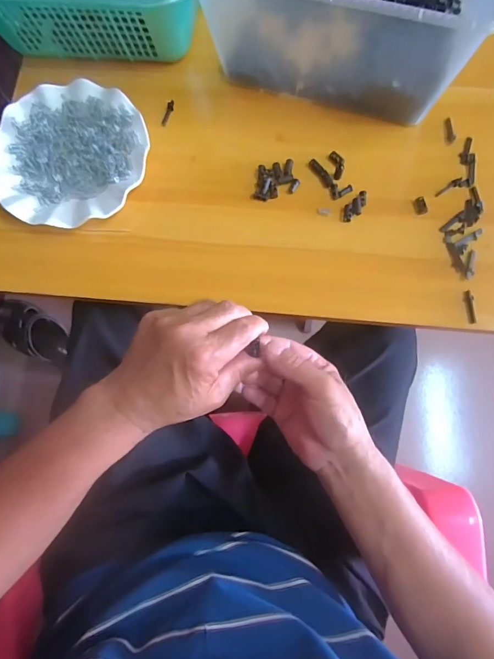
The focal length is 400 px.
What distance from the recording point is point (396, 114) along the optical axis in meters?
0.453

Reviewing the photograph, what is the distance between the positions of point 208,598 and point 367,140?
1.604 ft

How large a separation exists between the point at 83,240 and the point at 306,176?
0.264 meters

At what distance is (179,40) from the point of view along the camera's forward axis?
492mm

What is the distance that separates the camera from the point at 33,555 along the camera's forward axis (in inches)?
12.30

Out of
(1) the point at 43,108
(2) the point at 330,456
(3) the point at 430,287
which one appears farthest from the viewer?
(1) the point at 43,108

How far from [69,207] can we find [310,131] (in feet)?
0.954

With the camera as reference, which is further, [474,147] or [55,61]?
[55,61]

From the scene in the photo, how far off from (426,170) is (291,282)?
0.662 ft

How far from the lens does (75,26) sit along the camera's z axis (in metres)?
0.480

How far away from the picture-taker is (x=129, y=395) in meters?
0.313

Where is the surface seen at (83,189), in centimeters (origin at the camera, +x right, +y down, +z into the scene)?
(-18.8, -16.1, 46.9)

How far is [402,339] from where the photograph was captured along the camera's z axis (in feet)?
1.561

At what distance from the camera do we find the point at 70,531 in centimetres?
42.5

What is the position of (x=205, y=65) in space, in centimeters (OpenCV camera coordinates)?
(-5.2, -32.9, 51.3)

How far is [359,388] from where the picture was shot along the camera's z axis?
0.463 m

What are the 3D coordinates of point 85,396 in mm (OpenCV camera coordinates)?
(-129, 54, 323)

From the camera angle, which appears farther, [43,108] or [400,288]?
[43,108]

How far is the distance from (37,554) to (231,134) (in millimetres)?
470

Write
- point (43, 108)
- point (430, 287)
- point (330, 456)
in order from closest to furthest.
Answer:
point (330, 456)
point (430, 287)
point (43, 108)

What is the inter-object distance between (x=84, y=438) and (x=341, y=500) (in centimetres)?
21.5

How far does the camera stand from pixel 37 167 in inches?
18.78

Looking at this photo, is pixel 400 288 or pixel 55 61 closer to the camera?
pixel 400 288
